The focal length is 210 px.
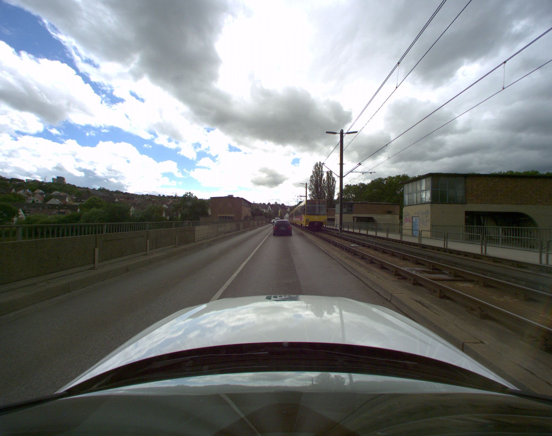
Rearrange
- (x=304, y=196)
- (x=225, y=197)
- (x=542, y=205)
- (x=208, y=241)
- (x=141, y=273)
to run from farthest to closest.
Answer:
(x=225, y=197)
(x=304, y=196)
(x=542, y=205)
(x=208, y=241)
(x=141, y=273)

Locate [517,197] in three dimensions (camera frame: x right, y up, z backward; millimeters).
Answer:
(19728, 1543, -17125)

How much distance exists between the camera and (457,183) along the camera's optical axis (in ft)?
56.7

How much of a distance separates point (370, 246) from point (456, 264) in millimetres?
4384

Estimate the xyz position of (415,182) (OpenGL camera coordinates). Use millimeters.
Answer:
(12784, 3220, -19472)

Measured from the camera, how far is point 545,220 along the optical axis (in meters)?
17.1

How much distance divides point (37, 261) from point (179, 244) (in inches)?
230

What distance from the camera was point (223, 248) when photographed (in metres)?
11.2

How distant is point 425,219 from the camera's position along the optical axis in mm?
17964

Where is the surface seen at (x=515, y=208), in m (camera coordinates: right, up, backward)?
(19.50, 0.64, -17.10)

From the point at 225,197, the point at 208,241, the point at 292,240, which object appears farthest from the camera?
the point at 225,197

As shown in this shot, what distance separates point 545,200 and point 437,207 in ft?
29.2

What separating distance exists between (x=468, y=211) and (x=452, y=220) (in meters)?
2.90

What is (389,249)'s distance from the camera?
867 centimetres

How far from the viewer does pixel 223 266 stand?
6937 mm

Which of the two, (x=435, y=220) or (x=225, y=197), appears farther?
(x=225, y=197)

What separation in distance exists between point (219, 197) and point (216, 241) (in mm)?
61509

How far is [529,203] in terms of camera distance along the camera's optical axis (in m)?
17.1

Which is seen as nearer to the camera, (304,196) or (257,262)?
(257,262)

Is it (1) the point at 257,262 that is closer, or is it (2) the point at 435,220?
(1) the point at 257,262

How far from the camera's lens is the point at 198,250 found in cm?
1055

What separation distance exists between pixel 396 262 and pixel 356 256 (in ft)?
4.62

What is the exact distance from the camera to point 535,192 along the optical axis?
17.1 m
